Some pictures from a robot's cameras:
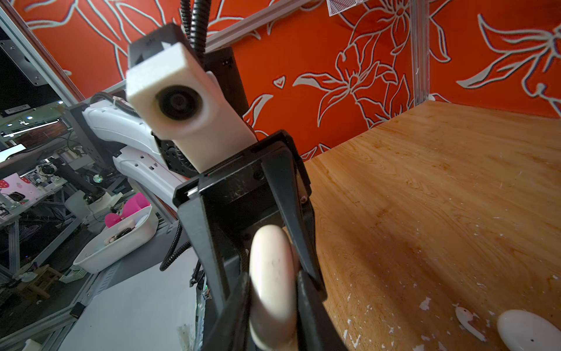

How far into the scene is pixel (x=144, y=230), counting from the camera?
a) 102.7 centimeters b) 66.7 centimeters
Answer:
b)
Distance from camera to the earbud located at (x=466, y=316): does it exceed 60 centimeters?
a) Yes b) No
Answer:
b)
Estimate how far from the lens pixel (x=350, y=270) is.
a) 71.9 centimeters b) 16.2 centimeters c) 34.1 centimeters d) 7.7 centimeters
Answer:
c)
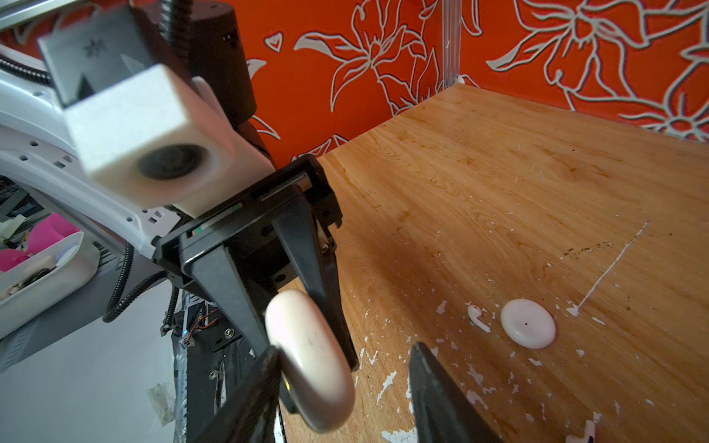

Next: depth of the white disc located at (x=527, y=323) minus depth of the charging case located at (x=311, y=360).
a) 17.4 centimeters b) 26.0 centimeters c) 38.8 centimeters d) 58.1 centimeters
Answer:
a)
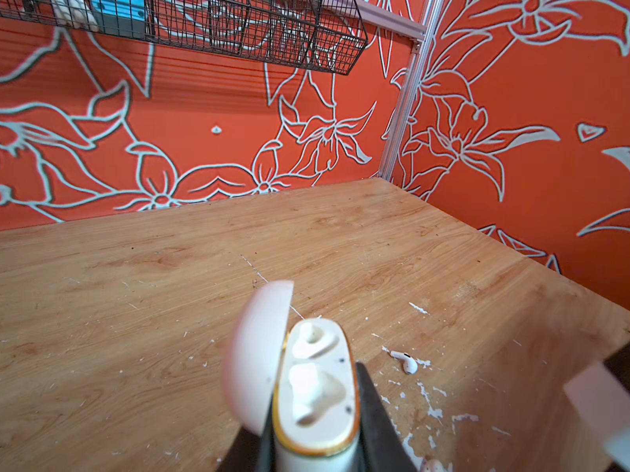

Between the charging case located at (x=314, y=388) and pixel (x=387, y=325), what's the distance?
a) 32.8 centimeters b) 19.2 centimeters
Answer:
a)
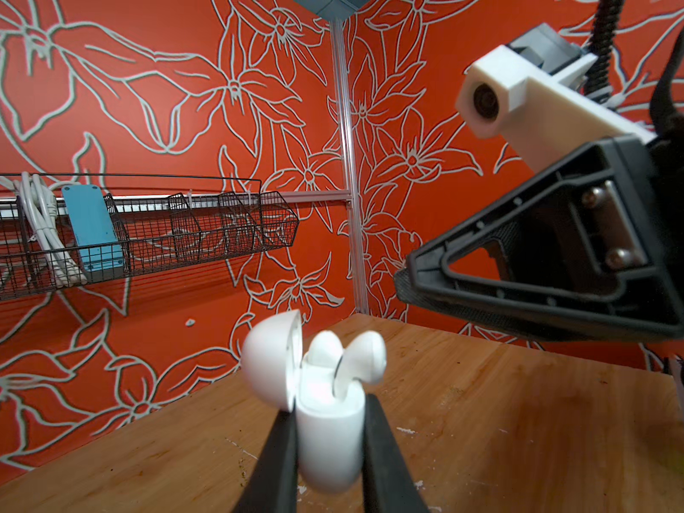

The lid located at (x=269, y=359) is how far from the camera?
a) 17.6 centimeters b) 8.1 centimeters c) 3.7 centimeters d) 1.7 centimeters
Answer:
b)
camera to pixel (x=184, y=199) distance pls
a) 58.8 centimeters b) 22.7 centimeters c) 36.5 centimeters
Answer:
a)
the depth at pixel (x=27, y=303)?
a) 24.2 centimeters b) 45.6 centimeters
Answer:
b)
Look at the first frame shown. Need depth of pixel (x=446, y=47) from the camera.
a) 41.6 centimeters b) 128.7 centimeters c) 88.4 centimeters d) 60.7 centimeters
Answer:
d)
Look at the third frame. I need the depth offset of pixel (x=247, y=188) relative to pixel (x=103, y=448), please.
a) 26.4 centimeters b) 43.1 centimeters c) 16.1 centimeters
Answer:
b)
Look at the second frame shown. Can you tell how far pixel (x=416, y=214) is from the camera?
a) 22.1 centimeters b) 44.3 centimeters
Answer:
b)
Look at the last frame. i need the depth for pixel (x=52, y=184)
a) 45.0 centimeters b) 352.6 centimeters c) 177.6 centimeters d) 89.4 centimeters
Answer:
a)
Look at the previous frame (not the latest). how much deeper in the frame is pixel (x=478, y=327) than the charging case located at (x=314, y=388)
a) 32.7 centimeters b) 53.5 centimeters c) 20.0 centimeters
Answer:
a)
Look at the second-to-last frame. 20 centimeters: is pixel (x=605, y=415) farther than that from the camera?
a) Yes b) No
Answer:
b)
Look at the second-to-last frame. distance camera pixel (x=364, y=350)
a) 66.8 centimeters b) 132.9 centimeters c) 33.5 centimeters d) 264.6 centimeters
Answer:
c)
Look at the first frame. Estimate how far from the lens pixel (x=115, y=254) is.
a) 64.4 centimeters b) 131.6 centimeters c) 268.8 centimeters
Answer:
a)
